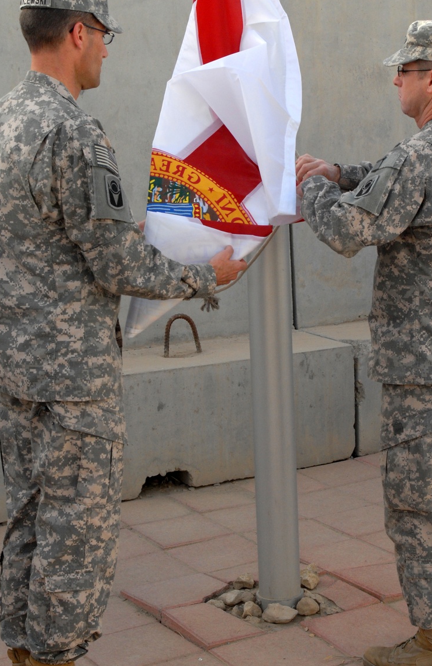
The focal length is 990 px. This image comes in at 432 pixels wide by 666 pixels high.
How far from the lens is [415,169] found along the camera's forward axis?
2.78 meters

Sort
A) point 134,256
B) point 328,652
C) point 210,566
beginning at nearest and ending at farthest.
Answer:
point 134,256 → point 328,652 → point 210,566

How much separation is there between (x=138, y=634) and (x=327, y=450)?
7.03 ft

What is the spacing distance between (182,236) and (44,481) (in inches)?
31.7

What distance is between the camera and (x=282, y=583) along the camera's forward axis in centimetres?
357

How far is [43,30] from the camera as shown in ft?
8.68

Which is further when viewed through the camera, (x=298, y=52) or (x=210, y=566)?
(x=298, y=52)

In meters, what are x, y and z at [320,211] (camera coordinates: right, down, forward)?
(0.31, -0.36, 2.92)

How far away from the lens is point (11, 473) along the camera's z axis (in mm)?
2819

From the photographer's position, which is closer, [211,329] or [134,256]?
[134,256]

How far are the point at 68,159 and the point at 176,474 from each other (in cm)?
295

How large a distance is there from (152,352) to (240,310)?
62cm

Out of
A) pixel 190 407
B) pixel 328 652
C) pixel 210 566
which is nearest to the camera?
pixel 328 652

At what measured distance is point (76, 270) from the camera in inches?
103

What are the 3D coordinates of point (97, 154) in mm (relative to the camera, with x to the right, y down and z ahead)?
(-301, -456, 2524)

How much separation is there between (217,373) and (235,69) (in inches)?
90.9

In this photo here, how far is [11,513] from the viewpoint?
2794 mm

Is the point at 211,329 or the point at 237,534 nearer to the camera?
the point at 237,534

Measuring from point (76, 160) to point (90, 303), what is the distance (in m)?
0.39

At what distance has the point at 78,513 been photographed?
2.65 m

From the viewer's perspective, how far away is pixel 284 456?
3505 millimetres

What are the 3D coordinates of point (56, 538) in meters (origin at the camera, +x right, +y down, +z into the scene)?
(-0.42, 0.55, 2.65)

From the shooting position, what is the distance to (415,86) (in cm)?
295
